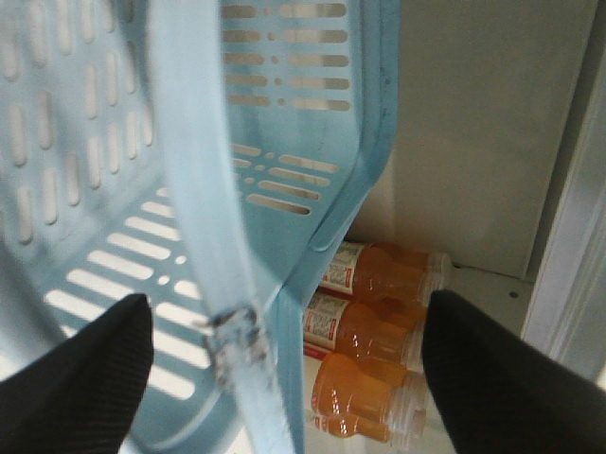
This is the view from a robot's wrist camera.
The camera sees the thin blue handle near (204, 188) at a depth of 81 mm.
The surface at (151, 320) lies at roughly 117 mm from the camera.
Between the surface at (117, 247) and the surface at (199, 26), the object deeper in the scene is the surface at (117, 247).
The distance from the camera to the surface at (519, 340) comes out to 91 mm.
Between the surface at (243, 169) and the surface at (154, 435), the one more in the foreground is the surface at (154, 435).
